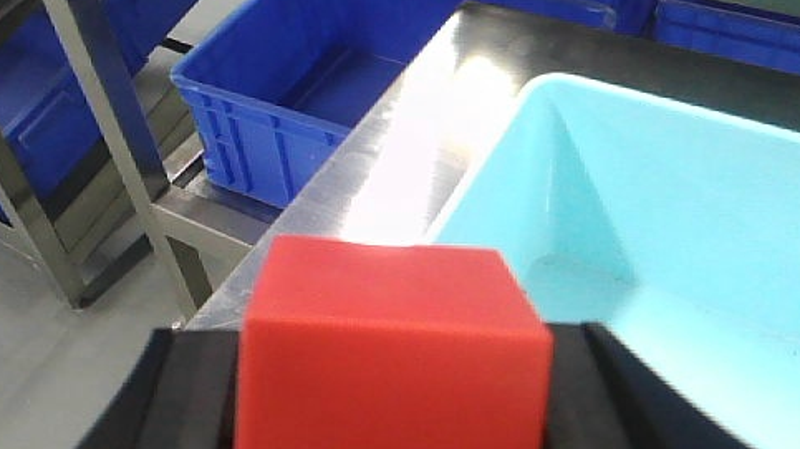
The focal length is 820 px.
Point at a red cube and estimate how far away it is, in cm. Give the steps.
Position in the image: (391, 410)
Endpoints: (236, 407), (544, 426)
Apparent span = √((544 − 236)² + (426 − 407)²) = 309 px
Actual span ≈ 3.4 cm
Distance from the camera = focal length × actual span / apparent span = 820 × 3.4 / 309 = 9.0 cm
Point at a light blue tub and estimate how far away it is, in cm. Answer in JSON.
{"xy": [706, 237], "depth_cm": 33.1}
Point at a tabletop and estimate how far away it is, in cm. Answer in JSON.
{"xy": [416, 154], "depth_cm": 43.9}
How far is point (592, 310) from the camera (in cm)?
37.1
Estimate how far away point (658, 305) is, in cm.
36.8
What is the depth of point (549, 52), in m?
0.49
